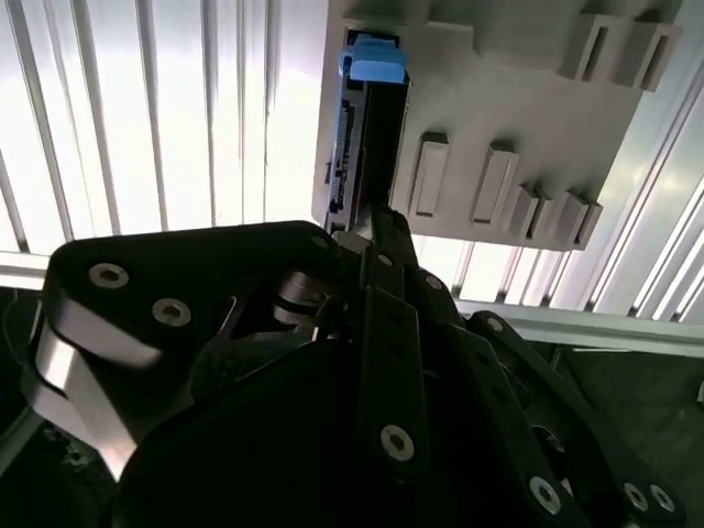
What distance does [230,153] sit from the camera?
311 mm

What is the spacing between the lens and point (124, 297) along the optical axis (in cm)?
7.2

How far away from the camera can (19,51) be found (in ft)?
0.912

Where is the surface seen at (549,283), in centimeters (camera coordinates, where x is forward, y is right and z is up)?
(36.1, 16.5, -1.8)

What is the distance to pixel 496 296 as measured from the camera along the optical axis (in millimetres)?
370

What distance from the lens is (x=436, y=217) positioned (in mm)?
323

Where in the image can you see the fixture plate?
(529, 121)

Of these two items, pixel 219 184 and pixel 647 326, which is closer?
pixel 219 184

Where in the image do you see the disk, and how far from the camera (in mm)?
(358, 143), 151 mm

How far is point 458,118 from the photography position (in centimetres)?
28.8

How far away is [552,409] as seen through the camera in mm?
101

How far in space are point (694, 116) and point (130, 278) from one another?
358mm

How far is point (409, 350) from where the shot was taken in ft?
0.286

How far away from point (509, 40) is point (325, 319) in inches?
9.44

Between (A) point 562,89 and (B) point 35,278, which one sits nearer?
(A) point 562,89

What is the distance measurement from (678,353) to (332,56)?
1.278 ft

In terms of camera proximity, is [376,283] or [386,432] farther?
[376,283]

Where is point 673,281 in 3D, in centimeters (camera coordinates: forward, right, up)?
(35.8, 26.8, -1.6)

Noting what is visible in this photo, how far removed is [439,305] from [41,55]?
312 mm
